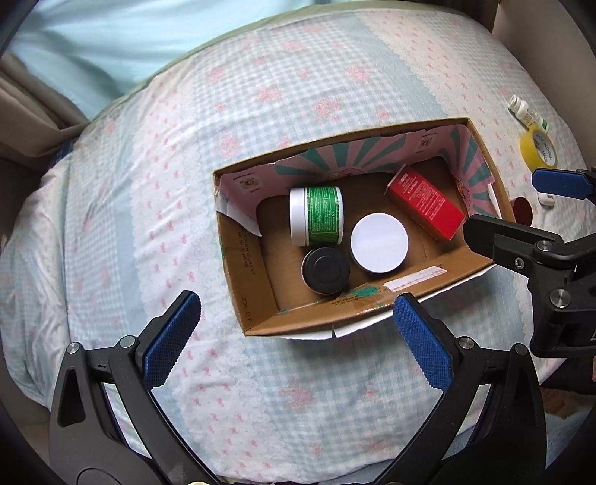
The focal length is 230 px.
Q: How far off is the surface at (108,186) from whoever took this picture, in centimeters?
A: 39.2 cm
Q: What is the depth value of the surface at (255,110), in centimeters?
A: 35.5 cm
Q: checking depth order, the surface at (186,127) or the surface at (380,183) nearer the camera?
A: The surface at (380,183)
Q: What is the depth value of the surface at (435,165), in centimeters?
A: 28.8 cm
Q: What is the depth value of the surface at (471,124), in centimeters?
A: 19.7 cm
Q: I want to know how far the surface at (105,223) is from the camera. (Unit: centimeters)
A: 37.6 cm
Q: How distant is the surface at (108,186) from the surface at (105,223), in centimeters?
A: 9.0 cm
